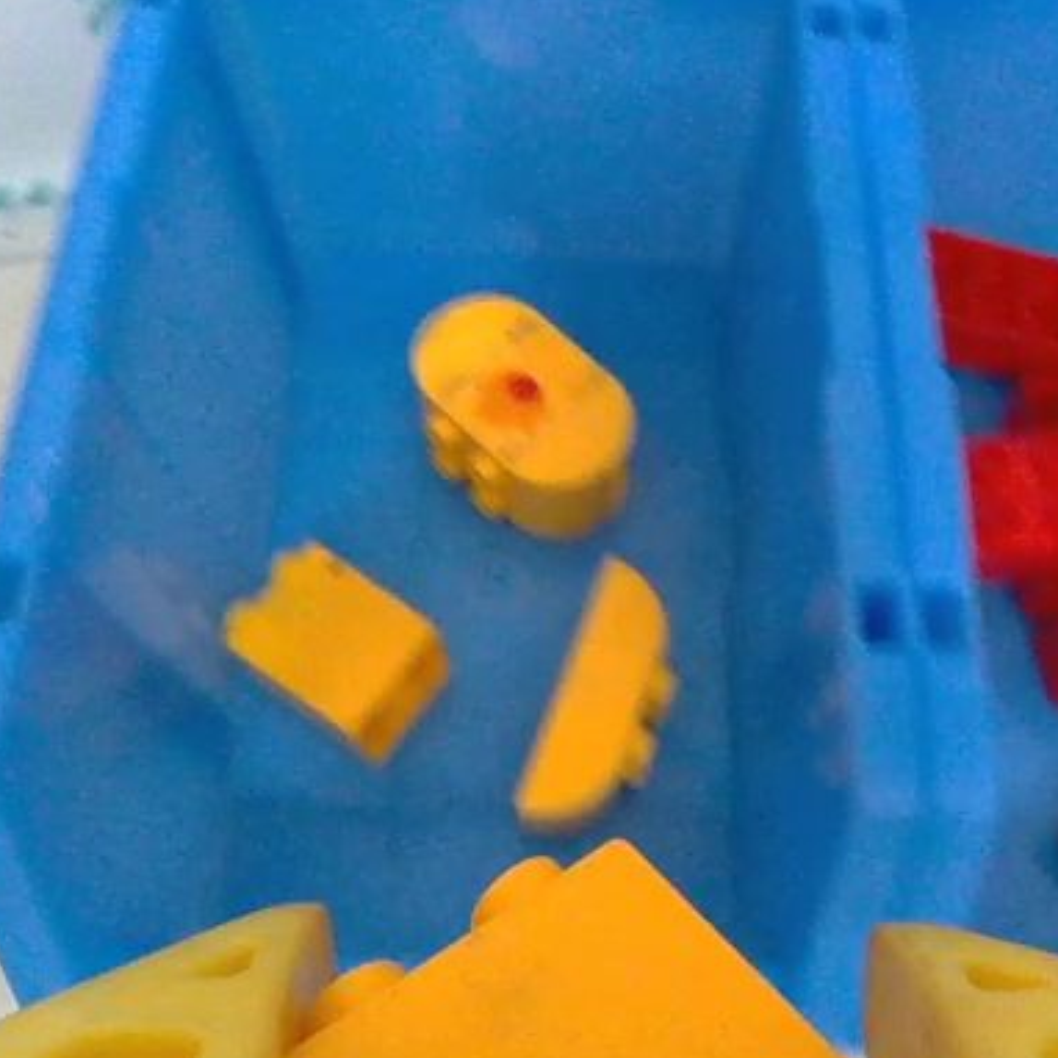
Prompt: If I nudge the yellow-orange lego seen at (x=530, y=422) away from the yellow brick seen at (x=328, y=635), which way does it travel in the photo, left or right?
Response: Right.

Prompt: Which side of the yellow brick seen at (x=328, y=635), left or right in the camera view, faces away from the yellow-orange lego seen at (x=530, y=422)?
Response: Left.

